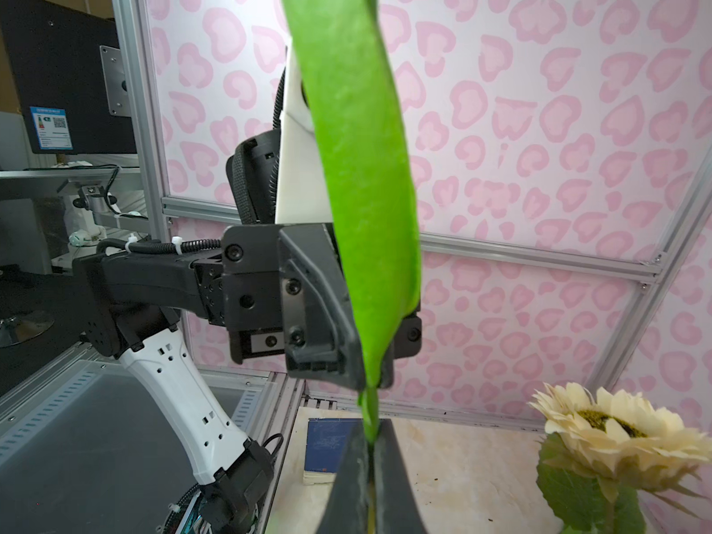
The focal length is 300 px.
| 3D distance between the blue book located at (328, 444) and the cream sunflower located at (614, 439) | 536 millimetres. |
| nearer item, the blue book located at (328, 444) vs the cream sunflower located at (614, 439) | The cream sunflower. |
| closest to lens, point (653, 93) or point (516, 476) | Point (653, 93). |
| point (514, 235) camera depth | 607 millimetres. |
